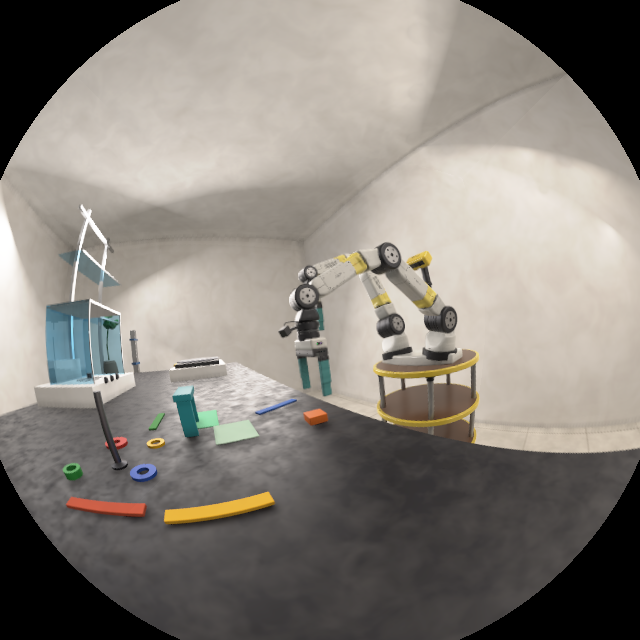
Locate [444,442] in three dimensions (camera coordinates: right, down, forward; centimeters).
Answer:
(25.0, 24.6, 32.0)

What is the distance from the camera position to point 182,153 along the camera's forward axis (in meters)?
1.36

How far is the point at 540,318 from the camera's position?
3.329 feet

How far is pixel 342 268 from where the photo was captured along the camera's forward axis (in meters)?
0.62

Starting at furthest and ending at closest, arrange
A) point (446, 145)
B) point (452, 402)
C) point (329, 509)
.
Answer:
point (446, 145)
point (452, 402)
point (329, 509)

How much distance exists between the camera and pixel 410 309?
7.306 ft

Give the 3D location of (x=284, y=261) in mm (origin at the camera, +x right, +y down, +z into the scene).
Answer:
(-704, -1159, 4020)

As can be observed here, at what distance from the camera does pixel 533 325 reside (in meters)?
1.07

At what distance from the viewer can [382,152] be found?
1.86 m

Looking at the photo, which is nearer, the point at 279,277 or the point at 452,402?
the point at 452,402

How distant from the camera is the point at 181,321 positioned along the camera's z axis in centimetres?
292.7

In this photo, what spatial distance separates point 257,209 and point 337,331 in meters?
2.36

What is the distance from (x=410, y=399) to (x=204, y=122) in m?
2.74

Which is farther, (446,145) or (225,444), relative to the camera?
(446,145)

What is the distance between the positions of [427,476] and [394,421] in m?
0.66

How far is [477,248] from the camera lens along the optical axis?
4.805 ft

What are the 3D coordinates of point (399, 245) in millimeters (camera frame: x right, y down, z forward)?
(939, -880, 2257)

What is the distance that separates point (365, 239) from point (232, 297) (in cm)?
237.6

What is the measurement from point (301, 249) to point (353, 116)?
3041 mm

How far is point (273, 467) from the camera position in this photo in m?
0.34

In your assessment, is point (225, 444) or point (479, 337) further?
point (479, 337)

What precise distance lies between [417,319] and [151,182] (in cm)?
356.1

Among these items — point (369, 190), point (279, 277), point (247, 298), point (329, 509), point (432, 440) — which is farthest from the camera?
point (279, 277)
